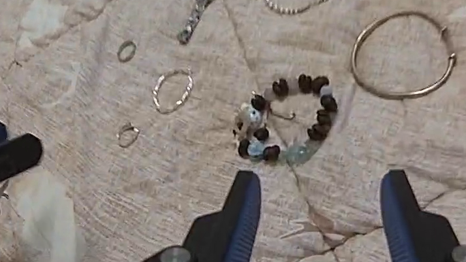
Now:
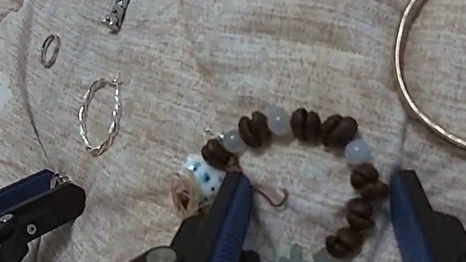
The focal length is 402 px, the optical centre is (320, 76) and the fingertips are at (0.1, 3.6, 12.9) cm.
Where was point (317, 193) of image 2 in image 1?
[309, 114]
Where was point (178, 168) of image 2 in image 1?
[235, 112]
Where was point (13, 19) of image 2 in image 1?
[88, 29]
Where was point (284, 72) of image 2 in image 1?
[297, 63]
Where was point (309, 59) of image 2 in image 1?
[309, 57]
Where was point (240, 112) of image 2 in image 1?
[273, 81]
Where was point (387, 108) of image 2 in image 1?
[346, 79]
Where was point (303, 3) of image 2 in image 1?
[308, 31]
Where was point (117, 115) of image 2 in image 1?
[190, 90]
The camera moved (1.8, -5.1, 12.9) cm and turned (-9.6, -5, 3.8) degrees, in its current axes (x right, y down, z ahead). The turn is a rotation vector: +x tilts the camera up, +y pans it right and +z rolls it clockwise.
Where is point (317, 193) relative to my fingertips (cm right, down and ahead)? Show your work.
In image 1: (309, 114)
Lens distortion: small
With the camera's turn undone = (309, 114) rotated by (9.6, 5, -3.8) degrees = (344, 46)
Disparity in y = 46 - 193 = -147 px
Pixels from centre = 46 - 76 = -30 px
Depth = (focal length * move down - pixels from centre * move ahead) / disparity = (402 * (-5.1) - (-30) * 12.9) / (-147) = (-2050.2 - (-387)) / (-147) = -1663.2 / (-147) = 11.3 cm
Right of the camera = (x - centre x) * depth / focal length = (317 - 320) * 11.3 / 402 = -0.1 cm
Down from the camera = (y - centre y) * depth / focal length = (193 - 76) * 11.3 / 402 = 3.3 cm
From the fingertips = (right, down, depth) - fingertips = (-0.1, 3.3, 11.3) - (0.1, 3.6, 12.9) = (-0.2, -0.3, -1.6) cm
Would the fingertips close on that exact spot? yes
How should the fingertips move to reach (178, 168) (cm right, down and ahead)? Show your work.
In image 1: (235, 112)
Lens distortion: large, but it mostly cancels out here
With the camera's turn undone = (235, 112) rotated by (9.6, 5, -3.8) degrees = (272, 49)
Disparity in y = 49 - 168 = -119 px
Pixels from centre = 49 - 76 = -27 px
Depth = (focal length * move down - pixels from centre * move ahead) / disparity = (402 * (-5.1) - (-27) * 12.9) / (-119) = (-2050.2 - (-348.3)) / (-119) = -1701.9 / (-119) = 14.3 cm
Right of the camera ~ -5.4 cm
Down from the camera ~ 3.5 cm
From the fingertips = (right, down, depth) - fingertips = (-5.4, 3.5, 14.3) - (0.1, 3.6, 12.9) = (-5.5, -0.1, 1.4) cm
Would the fingertips close on that exact spot? no
